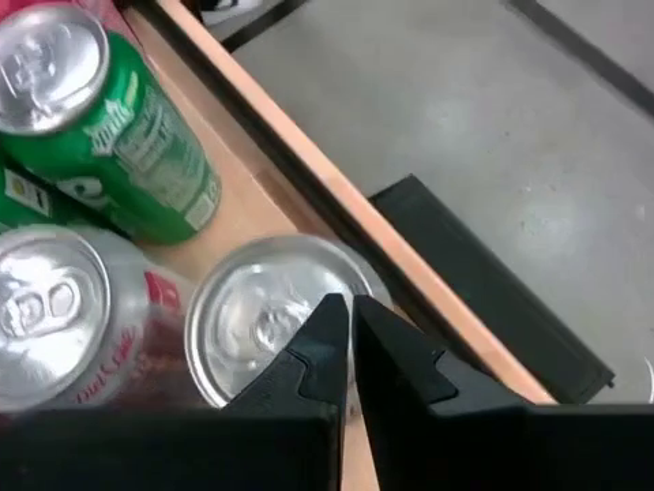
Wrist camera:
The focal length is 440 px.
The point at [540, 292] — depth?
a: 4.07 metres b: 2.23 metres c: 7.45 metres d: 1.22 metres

d

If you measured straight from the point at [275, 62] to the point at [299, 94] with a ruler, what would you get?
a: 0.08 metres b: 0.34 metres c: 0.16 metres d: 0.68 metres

c

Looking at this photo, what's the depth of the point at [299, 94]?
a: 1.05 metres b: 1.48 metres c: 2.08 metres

b

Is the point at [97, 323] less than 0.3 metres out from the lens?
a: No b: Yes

b

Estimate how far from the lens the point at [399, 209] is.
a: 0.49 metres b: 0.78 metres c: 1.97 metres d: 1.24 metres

b

